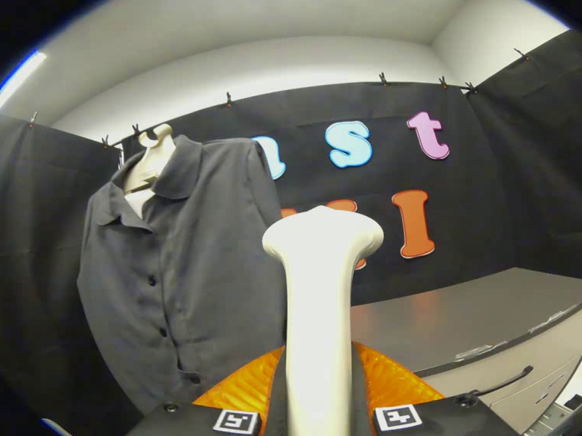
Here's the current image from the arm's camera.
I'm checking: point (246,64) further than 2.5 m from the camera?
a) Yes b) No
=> b
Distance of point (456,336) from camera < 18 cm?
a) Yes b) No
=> b
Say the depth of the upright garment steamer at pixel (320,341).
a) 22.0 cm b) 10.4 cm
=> b
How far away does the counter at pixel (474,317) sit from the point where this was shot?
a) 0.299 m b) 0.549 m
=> a
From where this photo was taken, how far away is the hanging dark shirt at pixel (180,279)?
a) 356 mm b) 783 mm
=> a
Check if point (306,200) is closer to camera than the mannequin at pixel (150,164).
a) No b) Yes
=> a
